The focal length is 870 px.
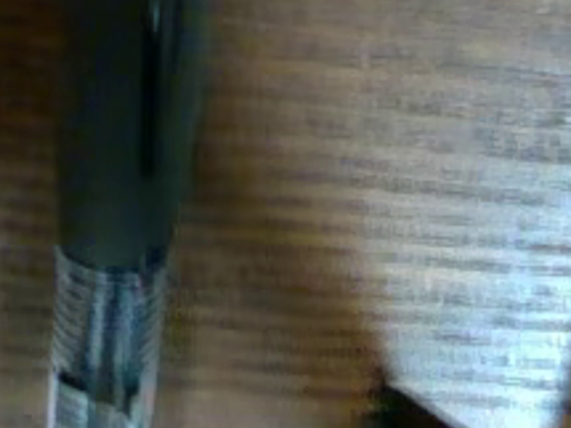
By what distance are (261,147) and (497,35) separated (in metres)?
0.023

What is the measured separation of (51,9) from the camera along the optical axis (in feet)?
0.237

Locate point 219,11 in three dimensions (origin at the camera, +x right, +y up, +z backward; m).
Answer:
(-0.006, 0.018, -0.075)

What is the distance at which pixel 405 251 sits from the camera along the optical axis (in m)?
0.092

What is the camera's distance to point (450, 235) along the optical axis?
0.092 metres

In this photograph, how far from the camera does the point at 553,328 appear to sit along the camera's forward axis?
0.325 feet

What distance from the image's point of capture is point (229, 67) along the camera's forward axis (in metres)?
0.078

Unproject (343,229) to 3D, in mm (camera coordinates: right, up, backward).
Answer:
(5, -1, -89)

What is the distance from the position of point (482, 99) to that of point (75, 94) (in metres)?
0.039

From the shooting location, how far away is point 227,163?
8.3cm

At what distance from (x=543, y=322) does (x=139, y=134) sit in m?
0.051

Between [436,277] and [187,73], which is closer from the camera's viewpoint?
[187,73]

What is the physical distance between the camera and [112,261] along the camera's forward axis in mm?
74

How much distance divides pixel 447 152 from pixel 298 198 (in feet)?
0.048

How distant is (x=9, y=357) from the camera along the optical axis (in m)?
0.089

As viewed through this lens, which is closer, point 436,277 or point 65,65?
point 65,65

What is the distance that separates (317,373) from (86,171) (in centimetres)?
3.9

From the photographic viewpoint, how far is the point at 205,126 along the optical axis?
0.264 ft

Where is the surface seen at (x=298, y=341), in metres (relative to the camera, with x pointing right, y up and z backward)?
(0.001, -0.013, -0.095)

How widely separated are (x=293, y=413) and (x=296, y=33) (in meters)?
0.044
